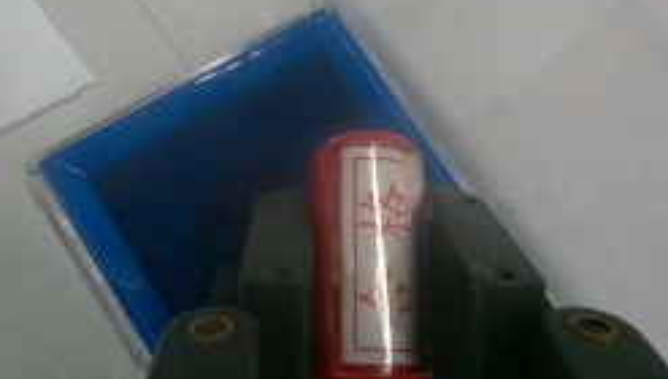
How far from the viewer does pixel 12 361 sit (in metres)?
0.133

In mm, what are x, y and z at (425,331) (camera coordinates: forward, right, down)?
(90, 14, 22)

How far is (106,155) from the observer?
134 mm

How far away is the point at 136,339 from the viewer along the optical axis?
138 millimetres

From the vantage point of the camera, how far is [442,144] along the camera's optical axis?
0.546ft

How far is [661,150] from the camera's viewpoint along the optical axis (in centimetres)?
17.8

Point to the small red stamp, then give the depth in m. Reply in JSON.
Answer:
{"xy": [366, 263], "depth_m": 0.091}

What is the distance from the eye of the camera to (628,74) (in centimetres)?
18.3

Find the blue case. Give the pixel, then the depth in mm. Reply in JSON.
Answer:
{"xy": [185, 169], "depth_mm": 137}

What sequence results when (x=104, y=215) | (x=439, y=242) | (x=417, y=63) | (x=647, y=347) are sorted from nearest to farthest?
(x=647, y=347), (x=439, y=242), (x=104, y=215), (x=417, y=63)

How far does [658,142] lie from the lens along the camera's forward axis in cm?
17.9

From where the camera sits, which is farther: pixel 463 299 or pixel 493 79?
pixel 493 79

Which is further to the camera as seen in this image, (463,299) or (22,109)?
(22,109)

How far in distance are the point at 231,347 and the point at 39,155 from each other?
0.344 ft

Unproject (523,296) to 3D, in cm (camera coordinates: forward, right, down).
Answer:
(7.5, 2.4, 1.4)

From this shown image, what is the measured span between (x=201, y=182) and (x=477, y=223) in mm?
71

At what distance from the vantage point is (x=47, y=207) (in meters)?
0.144

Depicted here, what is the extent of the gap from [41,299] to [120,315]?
1.9 cm

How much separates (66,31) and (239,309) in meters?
0.118
